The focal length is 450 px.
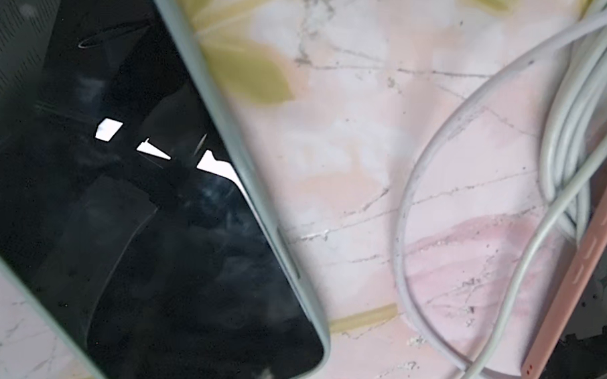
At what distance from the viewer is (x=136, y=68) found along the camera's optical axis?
5.16 inches

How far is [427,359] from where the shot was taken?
20.8 cm

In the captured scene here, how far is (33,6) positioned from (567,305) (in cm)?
19.5

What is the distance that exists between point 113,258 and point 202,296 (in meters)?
0.028

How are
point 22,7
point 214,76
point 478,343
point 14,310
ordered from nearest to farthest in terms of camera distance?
1. point 22,7
2. point 214,76
3. point 14,310
4. point 478,343

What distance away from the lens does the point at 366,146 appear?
0.513ft

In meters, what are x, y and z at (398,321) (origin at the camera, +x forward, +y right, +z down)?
(0.196, 0.042, 0.053)

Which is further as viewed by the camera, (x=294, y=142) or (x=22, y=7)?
(x=294, y=142)

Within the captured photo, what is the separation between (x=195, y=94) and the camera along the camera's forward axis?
5.29 inches

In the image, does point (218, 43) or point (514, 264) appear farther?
point (514, 264)

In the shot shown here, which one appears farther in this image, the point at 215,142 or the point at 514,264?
the point at 514,264

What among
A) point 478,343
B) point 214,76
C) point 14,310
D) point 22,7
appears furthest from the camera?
point 478,343

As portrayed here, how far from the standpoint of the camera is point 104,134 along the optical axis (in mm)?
140

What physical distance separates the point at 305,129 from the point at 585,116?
0.331ft

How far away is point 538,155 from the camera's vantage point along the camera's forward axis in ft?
0.530

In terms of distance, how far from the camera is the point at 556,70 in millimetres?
144

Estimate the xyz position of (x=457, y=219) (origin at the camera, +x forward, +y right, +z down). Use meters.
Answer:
(0.173, 0.062, 0.011)

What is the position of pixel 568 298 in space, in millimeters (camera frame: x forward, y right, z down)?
(168, 108, 43)

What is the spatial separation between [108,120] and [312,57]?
0.057 meters

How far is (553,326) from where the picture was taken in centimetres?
18.0

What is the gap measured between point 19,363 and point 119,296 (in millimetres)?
49

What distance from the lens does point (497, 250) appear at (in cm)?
18.2

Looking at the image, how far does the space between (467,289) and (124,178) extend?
0.135 meters
